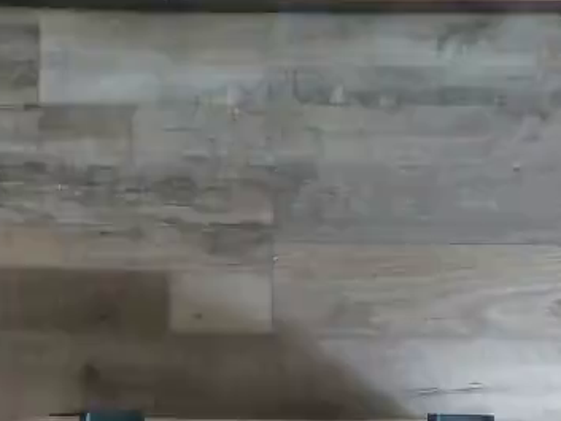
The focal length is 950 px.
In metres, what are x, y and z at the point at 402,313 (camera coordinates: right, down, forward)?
(0.127, 0.107, 0.995)

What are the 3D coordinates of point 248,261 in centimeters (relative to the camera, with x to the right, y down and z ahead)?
(-3.3, 5.3, 99.3)

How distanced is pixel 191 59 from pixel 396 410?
0.421 meters

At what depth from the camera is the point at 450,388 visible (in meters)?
0.990

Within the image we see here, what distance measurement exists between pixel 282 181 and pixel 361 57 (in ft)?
0.498

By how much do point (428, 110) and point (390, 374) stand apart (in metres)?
0.275

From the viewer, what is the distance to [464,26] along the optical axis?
102.6 centimetres

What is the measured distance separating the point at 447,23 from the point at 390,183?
0.573 ft

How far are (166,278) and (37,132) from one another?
0.666 ft

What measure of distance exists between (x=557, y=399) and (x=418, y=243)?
0.696 feet

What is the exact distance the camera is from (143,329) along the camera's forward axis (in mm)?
984

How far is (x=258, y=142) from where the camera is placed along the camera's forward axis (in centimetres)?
100.4

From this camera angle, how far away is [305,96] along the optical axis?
101.1 centimetres

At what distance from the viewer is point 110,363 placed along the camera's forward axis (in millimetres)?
980

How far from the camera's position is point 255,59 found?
101.2cm

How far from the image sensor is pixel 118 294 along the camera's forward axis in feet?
3.234

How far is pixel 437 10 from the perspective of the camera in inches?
39.85

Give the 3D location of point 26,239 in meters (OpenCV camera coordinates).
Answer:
(-0.266, 0.029, 0.988)
